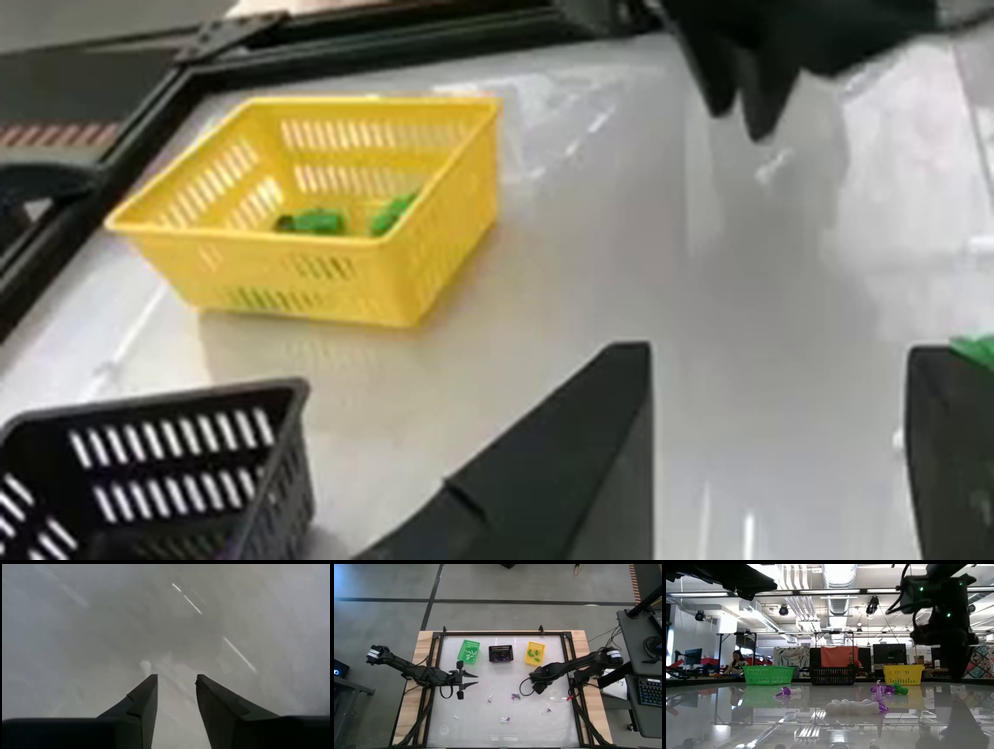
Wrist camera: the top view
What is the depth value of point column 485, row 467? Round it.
0.08 m.
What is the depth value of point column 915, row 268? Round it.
0.44 m.
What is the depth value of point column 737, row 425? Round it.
0.40 m.
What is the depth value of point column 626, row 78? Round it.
0.63 m.
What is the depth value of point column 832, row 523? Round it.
0.35 m.
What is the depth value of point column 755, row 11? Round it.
0.41 m.
